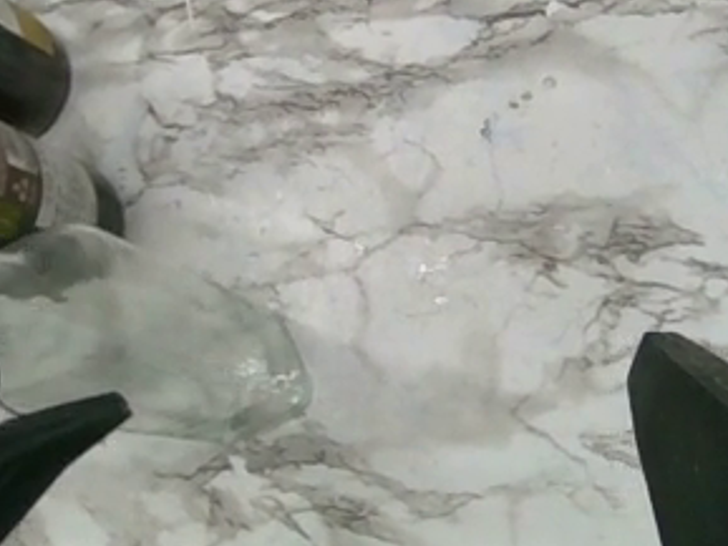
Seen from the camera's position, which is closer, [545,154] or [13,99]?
[545,154]

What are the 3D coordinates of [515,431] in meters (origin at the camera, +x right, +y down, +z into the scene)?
(0.066, 0.069, 0.485)

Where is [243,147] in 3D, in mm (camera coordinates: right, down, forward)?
(-61, -64, 550)

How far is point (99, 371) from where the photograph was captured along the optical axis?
0.398 metres

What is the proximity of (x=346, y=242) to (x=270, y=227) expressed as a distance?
41 mm

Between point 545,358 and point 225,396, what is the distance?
0.463 feet

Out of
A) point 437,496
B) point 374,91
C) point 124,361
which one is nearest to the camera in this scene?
point 124,361

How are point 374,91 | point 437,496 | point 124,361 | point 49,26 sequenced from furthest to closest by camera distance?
point 49,26 > point 374,91 > point 437,496 > point 124,361

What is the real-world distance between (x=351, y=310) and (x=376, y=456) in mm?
68

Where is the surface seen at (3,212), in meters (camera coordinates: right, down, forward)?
(-0.153, -0.026, 0.463)

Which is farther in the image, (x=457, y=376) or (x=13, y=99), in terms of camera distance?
(x=13, y=99)

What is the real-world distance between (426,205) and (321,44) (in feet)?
0.337

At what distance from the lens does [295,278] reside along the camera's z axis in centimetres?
53.0

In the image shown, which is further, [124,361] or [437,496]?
[437,496]

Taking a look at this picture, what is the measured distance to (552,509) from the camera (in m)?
0.475

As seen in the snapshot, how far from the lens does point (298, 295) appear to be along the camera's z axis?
20.78 inches

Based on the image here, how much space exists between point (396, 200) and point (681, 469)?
0.394 m

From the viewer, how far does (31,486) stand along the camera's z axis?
0.357 metres

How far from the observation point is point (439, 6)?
0.529m

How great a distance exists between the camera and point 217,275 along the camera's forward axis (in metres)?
0.542

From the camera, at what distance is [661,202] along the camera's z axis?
48.1 cm

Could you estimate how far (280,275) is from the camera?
53.2 centimetres

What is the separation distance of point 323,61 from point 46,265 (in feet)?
0.701
